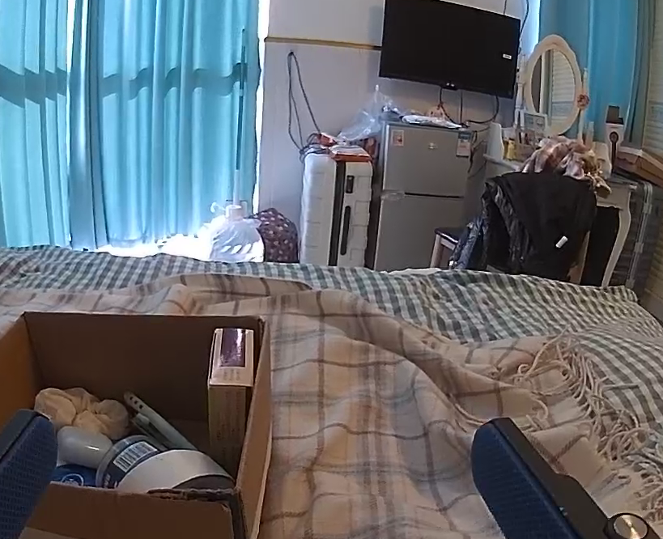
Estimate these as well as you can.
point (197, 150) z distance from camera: 2.4 metres
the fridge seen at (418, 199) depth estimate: 2.2 metres
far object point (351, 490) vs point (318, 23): point (318, 23)
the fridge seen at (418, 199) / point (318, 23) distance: 1.0 metres
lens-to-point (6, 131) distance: 1.5 metres
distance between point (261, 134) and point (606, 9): 2.1 metres
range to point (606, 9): 2.3 metres
